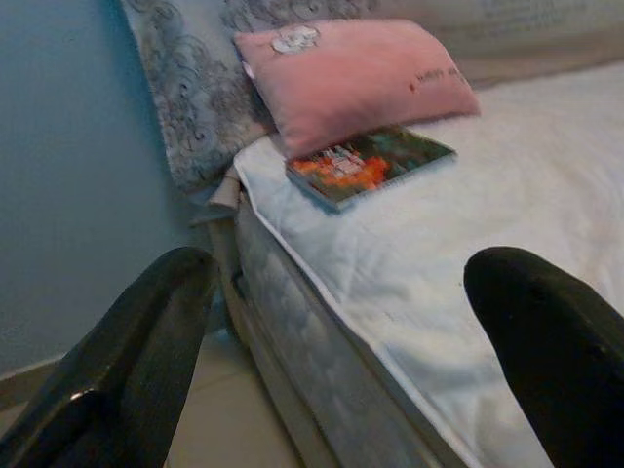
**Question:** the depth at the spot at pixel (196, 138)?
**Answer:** Around 0.656 metres.

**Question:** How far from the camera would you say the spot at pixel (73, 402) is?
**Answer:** Maybe 0.053 metres.

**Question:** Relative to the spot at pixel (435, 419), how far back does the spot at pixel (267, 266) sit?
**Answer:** The spot at pixel (267, 266) sits 0.308 metres further back.

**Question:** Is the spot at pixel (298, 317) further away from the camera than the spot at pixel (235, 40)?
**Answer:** Nope

